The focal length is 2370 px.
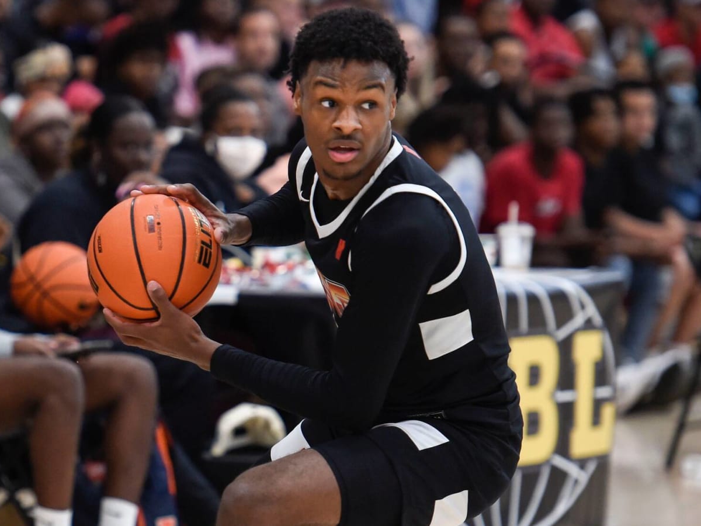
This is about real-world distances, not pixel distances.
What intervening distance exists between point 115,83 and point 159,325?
28.9 ft

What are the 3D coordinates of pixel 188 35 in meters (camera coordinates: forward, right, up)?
(15.53, -1.06, 1.49)

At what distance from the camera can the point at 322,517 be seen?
16.5 ft

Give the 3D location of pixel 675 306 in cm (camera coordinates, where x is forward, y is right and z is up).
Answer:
(1574, 216, -29)

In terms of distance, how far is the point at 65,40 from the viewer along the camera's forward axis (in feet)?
49.9

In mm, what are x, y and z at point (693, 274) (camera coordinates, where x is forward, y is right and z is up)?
(15701, 2281, -80)

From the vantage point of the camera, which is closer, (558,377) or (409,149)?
(409,149)

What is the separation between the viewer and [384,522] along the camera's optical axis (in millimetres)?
5152

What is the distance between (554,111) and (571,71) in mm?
4143

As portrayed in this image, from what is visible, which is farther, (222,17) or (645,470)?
(222,17)

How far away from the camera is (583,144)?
15800 mm

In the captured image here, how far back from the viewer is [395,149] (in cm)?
536

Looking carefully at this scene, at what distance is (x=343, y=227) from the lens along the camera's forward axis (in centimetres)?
533

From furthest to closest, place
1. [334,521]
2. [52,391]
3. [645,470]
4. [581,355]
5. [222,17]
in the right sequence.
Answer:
[222,17], [645,470], [581,355], [52,391], [334,521]

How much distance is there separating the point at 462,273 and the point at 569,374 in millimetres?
4081

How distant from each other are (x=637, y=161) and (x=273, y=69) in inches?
99.3

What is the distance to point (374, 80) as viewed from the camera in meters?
5.12

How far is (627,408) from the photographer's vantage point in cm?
1398

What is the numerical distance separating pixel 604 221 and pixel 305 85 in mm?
10140

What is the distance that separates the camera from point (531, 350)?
8.99 metres

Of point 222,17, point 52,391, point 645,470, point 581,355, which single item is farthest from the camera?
point 222,17

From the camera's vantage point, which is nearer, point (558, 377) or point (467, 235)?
point (467, 235)

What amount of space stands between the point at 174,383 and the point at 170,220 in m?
3.91
